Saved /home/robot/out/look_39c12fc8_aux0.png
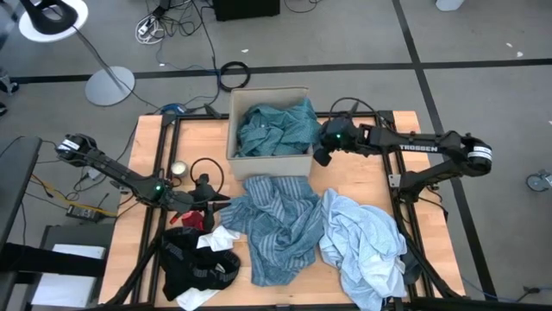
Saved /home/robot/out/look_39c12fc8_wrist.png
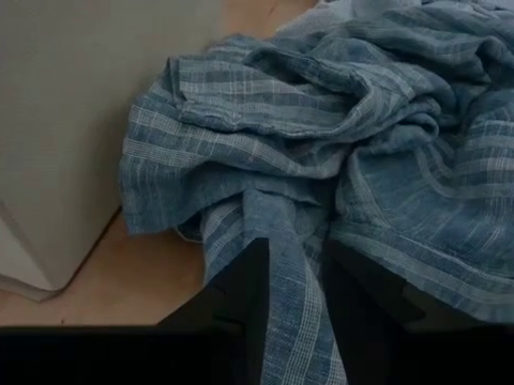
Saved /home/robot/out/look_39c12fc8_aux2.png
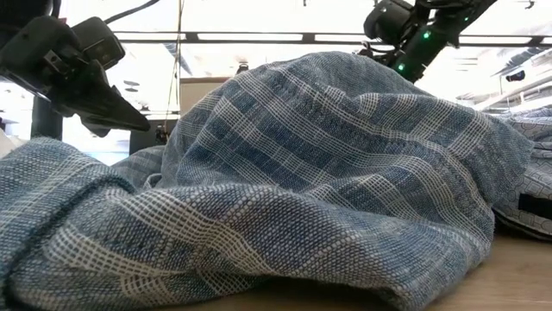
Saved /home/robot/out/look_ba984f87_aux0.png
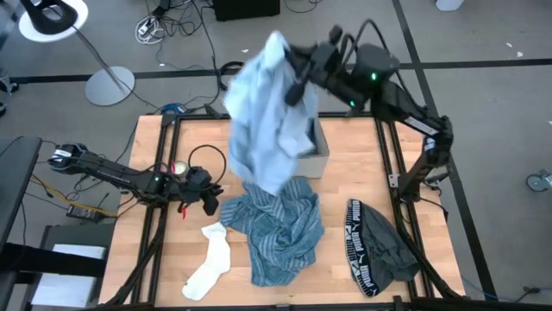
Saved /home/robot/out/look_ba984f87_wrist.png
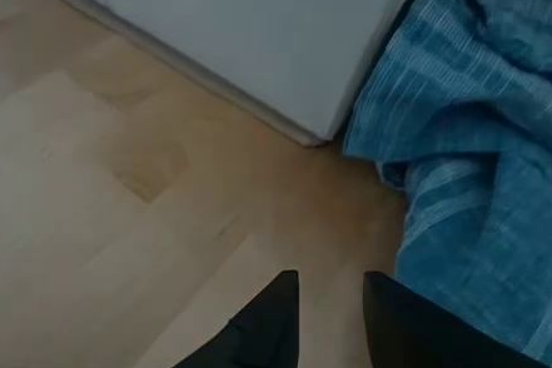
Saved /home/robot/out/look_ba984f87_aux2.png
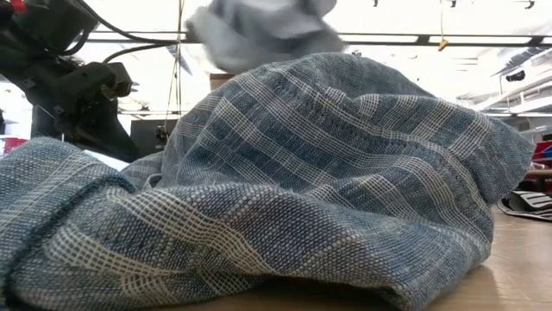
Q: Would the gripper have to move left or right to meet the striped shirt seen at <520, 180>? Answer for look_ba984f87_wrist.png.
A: I'd say right.
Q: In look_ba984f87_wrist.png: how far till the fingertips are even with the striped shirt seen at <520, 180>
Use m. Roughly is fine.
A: 0.05 metres more.
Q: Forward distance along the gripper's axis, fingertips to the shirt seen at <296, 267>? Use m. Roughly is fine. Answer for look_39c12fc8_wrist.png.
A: The shirt seen at <296, 267> is 0.02 metres ahead.
